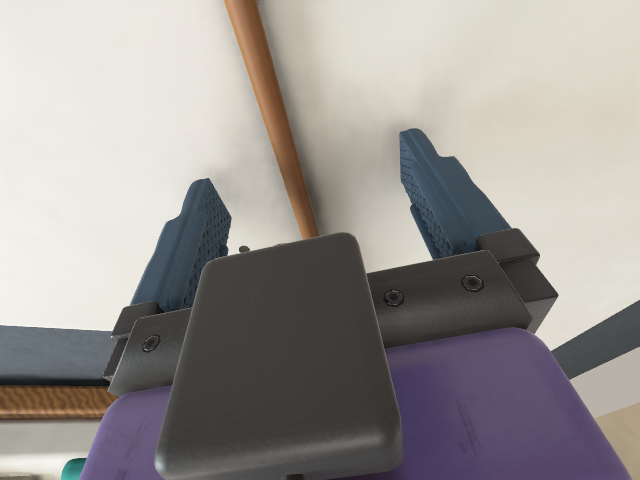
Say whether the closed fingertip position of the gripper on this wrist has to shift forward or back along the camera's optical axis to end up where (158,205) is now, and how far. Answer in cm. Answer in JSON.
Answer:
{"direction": "forward", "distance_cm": 3.0}

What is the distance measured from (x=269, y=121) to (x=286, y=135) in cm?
1.1

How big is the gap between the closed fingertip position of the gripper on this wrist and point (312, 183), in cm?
2.8

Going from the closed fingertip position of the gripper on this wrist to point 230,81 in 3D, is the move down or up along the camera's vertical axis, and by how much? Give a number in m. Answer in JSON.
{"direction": "up", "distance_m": 0.042}

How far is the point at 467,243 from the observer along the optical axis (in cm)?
8.8

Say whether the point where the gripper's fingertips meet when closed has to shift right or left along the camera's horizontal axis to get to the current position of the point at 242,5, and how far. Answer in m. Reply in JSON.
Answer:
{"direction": "left", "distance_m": 0.023}

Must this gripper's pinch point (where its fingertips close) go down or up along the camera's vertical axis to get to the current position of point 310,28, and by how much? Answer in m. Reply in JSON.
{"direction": "up", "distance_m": 0.058}

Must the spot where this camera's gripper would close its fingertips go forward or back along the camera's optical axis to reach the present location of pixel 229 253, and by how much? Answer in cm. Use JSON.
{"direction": "forward", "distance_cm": 6.5}

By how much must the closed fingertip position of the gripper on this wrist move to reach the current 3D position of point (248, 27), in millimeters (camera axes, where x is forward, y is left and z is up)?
(-39, 21, 50)

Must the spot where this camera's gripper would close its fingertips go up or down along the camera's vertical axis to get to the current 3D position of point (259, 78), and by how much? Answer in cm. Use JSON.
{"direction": "up", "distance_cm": 3.7}

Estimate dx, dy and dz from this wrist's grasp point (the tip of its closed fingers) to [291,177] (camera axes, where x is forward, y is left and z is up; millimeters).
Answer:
(8, 9, 2)

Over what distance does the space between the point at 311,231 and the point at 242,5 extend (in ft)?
0.386

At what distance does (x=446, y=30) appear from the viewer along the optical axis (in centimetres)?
13.2

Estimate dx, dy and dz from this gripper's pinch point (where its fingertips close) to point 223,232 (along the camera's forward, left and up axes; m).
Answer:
(-0.003, 0.043, -0.028)

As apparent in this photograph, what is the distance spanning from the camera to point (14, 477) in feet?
6.050

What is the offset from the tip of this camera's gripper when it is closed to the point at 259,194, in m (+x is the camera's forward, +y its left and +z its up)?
(0.030, 0.031, -0.004)

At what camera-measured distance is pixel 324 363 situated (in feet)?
0.131

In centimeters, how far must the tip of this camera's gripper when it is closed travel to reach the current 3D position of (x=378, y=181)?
5.3

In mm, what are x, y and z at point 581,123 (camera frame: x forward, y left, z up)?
(169, -149, 66)
